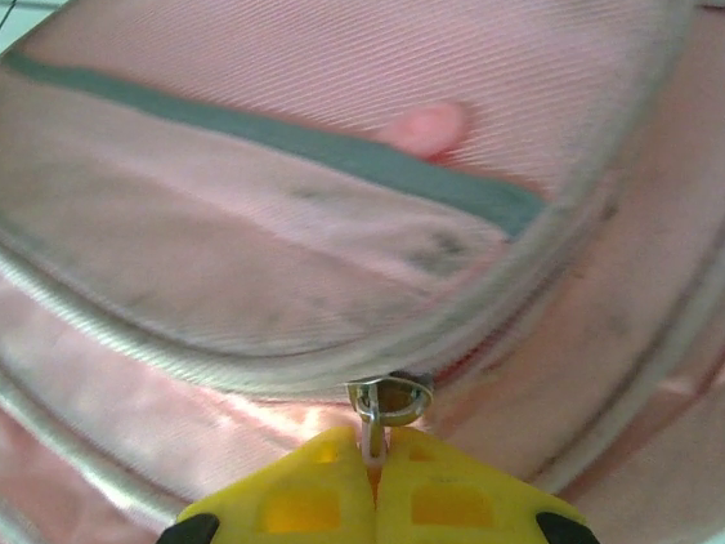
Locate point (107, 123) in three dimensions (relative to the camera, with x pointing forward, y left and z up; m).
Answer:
(0.163, 0.082, 0.048)

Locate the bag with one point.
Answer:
(338, 190)

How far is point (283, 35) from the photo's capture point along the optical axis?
0.16 metres

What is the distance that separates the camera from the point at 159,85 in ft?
0.54

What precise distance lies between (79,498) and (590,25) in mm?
206

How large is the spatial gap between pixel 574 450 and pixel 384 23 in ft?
0.42

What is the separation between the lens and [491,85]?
136mm

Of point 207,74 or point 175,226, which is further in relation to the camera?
point 207,74

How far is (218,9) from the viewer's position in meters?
0.18

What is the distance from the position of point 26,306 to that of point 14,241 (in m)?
0.04

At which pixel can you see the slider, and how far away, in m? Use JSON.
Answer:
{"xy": [394, 397], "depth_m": 0.098}

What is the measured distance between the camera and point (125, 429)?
146mm

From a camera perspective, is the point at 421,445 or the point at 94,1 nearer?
the point at 421,445

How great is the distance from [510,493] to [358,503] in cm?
2.0

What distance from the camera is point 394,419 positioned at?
9.7 cm

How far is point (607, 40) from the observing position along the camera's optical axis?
0.14 m

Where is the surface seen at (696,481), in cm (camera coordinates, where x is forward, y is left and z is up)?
(12.8, -8.5, -5.3)

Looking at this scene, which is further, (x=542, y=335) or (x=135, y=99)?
(x=135, y=99)

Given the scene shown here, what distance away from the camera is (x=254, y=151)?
138 mm
